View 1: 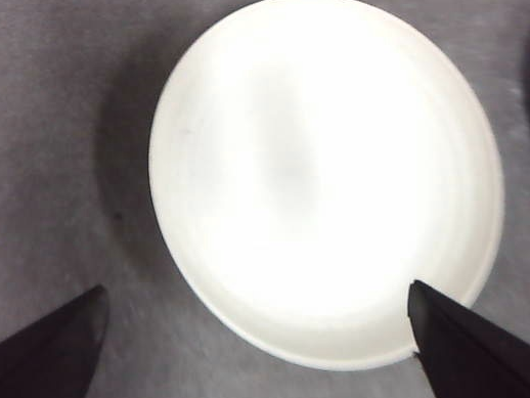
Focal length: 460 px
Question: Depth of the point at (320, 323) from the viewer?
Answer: 0.250 m

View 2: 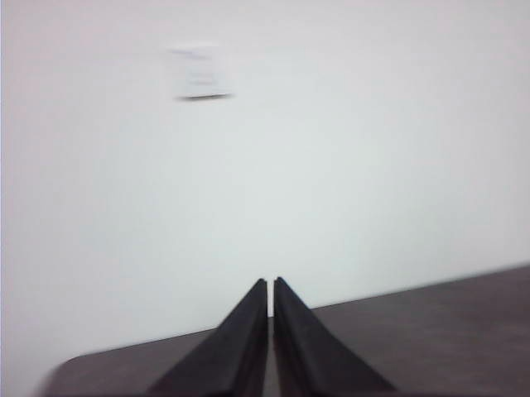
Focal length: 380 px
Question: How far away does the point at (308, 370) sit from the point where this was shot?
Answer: 0.072 m

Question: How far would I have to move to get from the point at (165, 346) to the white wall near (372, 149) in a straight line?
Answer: 0.575 m

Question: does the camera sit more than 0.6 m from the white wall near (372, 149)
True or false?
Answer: true

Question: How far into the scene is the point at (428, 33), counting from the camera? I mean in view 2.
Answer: 0.792 m

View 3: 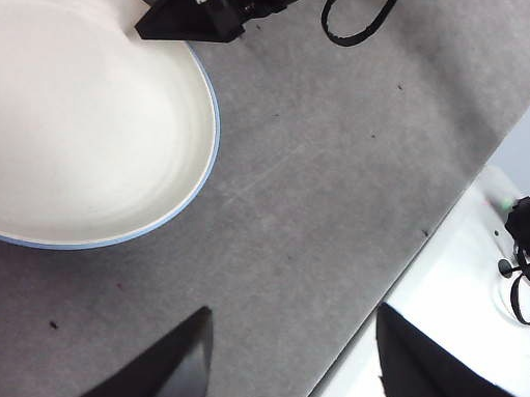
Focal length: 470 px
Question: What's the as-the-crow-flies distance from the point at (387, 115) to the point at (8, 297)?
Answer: 0.362 m

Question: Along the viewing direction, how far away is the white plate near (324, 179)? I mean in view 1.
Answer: 0.275 m

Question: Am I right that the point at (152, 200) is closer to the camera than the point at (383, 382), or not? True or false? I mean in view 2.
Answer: false

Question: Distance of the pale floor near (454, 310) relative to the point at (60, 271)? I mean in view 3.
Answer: 0.330 m

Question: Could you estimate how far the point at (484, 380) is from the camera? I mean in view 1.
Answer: 0.088 m

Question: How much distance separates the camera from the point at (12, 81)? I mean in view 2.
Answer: 0.628 m

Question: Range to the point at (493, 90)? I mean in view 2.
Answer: 0.845 m

